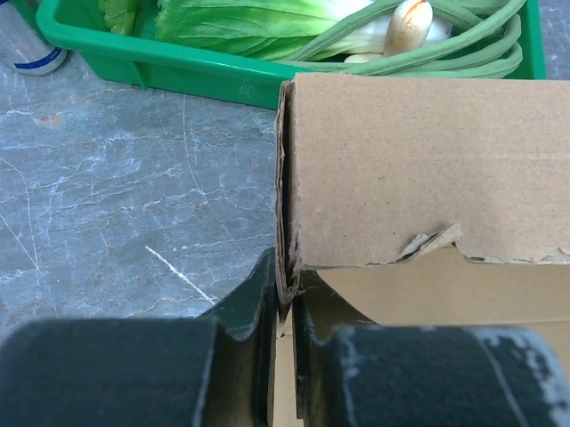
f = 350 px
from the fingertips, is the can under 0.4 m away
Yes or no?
yes
